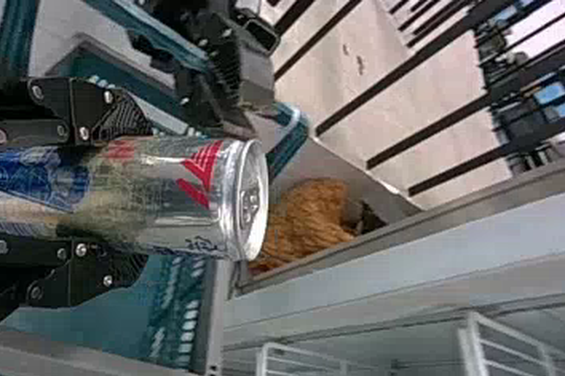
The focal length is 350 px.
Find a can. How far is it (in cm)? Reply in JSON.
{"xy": [166, 195], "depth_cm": 13.2}
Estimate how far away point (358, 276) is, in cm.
33.7
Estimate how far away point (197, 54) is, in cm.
18.9
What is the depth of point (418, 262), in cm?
29.2
